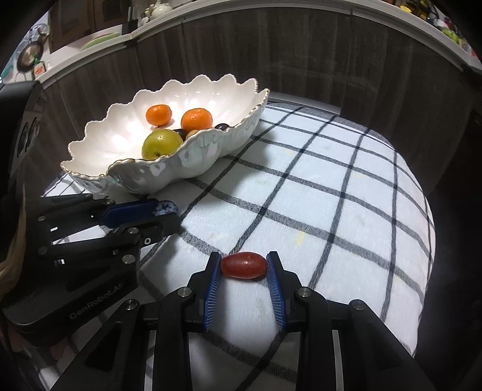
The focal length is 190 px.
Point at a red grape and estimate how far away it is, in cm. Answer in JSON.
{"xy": [244, 265], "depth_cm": 10.9}
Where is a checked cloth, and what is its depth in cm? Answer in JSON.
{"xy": [331, 180], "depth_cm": 17.7}
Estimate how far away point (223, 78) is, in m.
0.260
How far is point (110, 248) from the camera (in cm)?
7.9
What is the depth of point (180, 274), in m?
0.126
